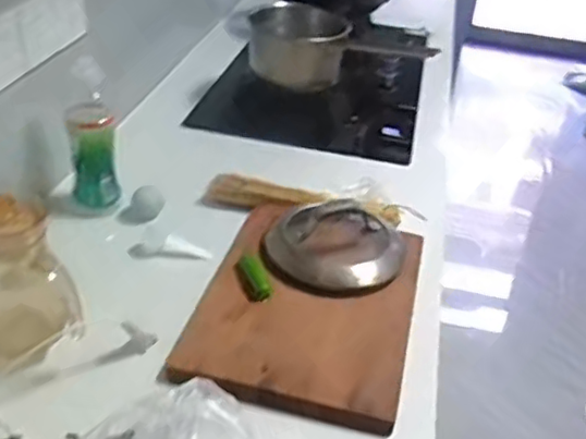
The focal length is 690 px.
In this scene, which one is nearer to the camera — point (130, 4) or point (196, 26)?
point (130, 4)

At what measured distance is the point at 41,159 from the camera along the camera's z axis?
1.003 m

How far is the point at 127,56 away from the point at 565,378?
5.074ft

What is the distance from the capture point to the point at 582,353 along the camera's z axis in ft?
6.708

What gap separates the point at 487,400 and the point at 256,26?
46.70 inches

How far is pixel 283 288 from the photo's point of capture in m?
0.871

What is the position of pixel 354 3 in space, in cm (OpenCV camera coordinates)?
(14.6, -51.1, 161.7)

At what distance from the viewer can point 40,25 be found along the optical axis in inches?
36.29

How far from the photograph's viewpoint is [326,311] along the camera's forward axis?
84.4 centimetres

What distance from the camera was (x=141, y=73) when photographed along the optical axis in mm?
1689

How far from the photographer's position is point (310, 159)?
1271 millimetres

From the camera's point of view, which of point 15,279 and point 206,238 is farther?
point 206,238

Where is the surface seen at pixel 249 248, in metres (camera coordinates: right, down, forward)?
(-0.066, 0.045, 1.057)

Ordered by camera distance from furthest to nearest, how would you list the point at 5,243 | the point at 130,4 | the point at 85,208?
1. the point at 130,4
2. the point at 85,208
3. the point at 5,243

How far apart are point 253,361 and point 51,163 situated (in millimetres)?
465

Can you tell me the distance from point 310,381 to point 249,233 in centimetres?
35.2

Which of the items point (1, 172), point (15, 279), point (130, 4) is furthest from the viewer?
point (130, 4)

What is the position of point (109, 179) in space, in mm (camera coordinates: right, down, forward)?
(-267, -59, 1006)

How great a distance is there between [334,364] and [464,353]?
1.263m

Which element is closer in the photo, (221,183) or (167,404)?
(167,404)

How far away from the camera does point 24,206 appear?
74.2cm

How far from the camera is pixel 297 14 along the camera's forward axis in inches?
52.68

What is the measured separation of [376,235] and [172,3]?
3.659ft
